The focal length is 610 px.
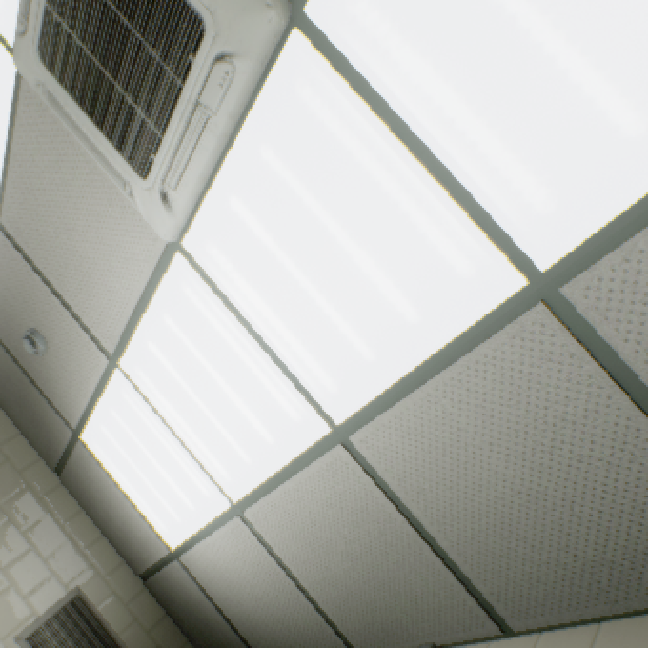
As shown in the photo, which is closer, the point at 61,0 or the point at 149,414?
the point at 61,0

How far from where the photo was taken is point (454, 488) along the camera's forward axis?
2116mm

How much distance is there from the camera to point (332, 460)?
2.43 m

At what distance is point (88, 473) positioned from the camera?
396cm

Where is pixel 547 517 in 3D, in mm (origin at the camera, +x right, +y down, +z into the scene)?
(697, 621, 1942)

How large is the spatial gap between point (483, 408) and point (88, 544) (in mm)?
3462

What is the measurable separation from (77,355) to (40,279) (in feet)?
1.50

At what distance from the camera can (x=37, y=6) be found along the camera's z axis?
2.21 meters

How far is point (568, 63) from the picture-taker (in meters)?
1.43

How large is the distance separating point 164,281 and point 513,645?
6.47ft

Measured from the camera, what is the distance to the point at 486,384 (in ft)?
6.14

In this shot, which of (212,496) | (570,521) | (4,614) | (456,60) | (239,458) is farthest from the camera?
(4,614)

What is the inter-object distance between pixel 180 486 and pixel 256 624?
98cm

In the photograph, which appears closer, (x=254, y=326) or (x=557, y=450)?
(x=557, y=450)

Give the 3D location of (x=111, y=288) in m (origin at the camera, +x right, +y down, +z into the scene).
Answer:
(-1.01, -0.15, 2.83)

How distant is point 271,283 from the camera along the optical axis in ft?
7.26

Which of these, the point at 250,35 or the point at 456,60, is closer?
the point at 456,60

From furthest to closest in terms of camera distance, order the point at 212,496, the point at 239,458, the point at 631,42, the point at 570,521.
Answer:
1. the point at 212,496
2. the point at 239,458
3. the point at 570,521
4. the point at 631,42

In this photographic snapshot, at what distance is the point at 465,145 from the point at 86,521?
3.91 meters

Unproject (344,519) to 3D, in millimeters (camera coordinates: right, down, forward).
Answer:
(78, 843, 2544)

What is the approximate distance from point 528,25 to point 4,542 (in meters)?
4.23

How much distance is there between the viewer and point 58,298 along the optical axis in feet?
10.4

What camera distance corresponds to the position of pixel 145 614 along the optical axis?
4.15 m
